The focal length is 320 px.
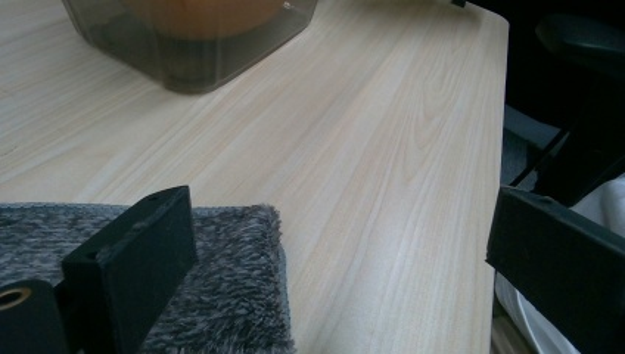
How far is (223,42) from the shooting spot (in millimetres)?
226

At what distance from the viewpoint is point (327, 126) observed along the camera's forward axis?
0.248 meters

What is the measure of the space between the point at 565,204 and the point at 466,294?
472 mm

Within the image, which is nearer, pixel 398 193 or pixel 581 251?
pixel 581 251

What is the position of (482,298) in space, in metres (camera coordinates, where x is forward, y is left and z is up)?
(0.183, -0.098, -0.070)

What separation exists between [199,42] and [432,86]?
22.3 cm

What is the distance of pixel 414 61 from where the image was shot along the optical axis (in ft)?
1.126

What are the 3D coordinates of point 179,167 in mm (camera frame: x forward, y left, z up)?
(195, 81, 6)

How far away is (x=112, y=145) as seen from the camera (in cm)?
19.5

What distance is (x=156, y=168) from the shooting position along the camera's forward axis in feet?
0.626

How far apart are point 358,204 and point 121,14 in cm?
19.7

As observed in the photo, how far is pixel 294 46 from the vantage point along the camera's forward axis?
31.0cm

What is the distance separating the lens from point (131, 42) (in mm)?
218

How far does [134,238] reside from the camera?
65mm

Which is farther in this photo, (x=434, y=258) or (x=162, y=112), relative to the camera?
(x=162, y=112)

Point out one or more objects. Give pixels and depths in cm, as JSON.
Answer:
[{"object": "cloth", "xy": [223, 295], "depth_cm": 12.7}]

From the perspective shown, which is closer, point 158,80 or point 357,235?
point 357,235

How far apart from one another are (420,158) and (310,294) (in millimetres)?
140
